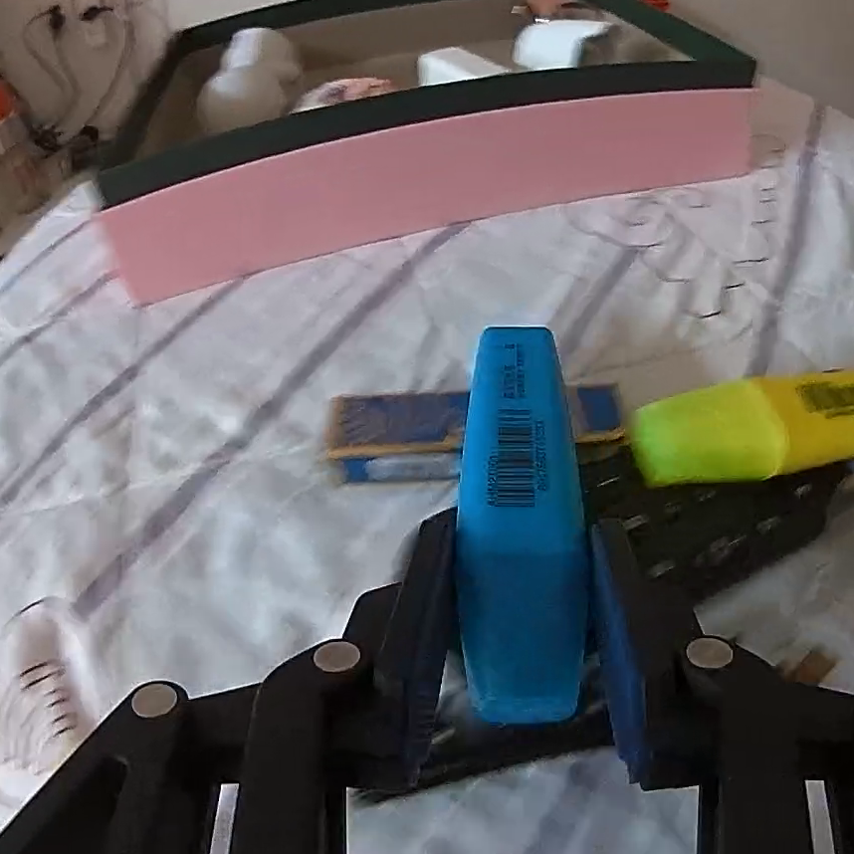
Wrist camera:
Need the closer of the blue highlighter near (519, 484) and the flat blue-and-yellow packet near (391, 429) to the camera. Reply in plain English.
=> I'd say the blue highlighter.
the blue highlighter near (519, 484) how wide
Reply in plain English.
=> Roughly 1.0 inches.
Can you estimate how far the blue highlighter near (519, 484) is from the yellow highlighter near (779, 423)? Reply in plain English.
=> Around 2.4 inches.
